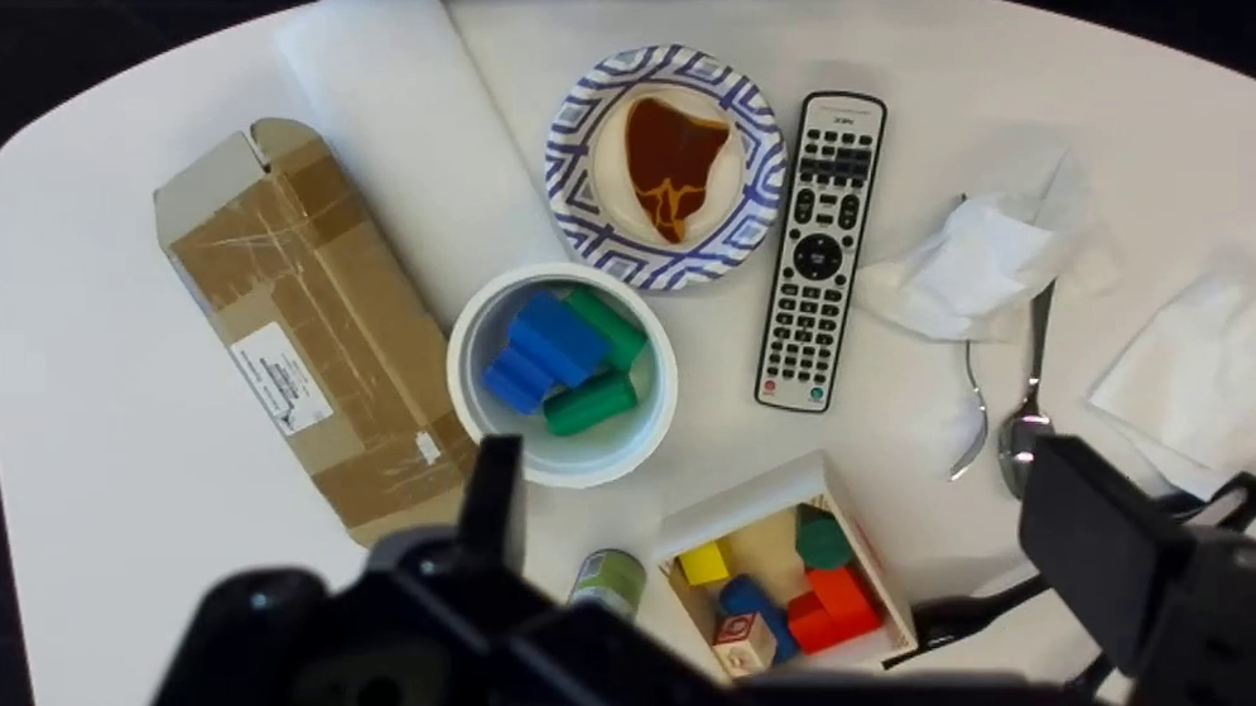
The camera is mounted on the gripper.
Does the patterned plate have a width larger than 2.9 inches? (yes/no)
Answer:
yes
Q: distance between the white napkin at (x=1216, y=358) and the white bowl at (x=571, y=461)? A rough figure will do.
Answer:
~16 inches
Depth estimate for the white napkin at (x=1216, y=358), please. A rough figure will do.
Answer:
~23 inches
